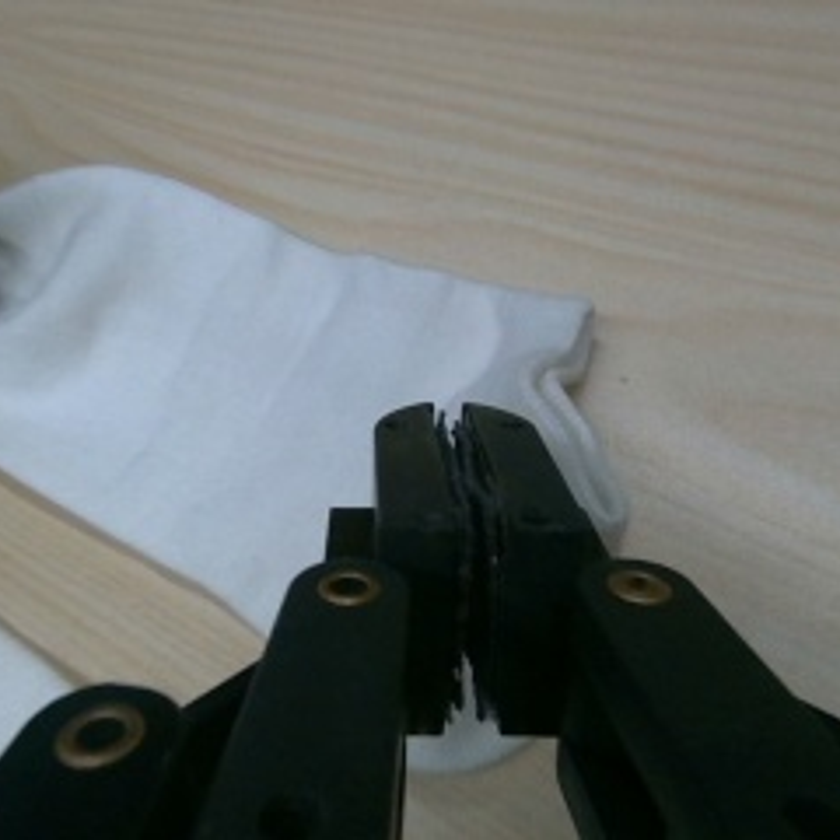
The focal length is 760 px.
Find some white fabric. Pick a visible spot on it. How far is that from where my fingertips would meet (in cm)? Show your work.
Where the fingertips would meet: at (440, 463), depth ≈ 11.2 cm
White fabric: at (187, 358), depth ≈ 17.9 cm
Ahead = object depth - fingertip depth = 17.9 - 11.2 = 6.7 cm
Right of the fingertips ≈ -5.4 cm
Down from the fingertips ≈ -2.1 cm
Total distance = √(ahead² + right² + down²) = √(6.7² + (-5.4)² + (-2.1)²) = 8.9 cm
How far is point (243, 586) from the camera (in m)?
0.15
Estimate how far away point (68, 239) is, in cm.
19.7
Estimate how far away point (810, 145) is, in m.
0.16
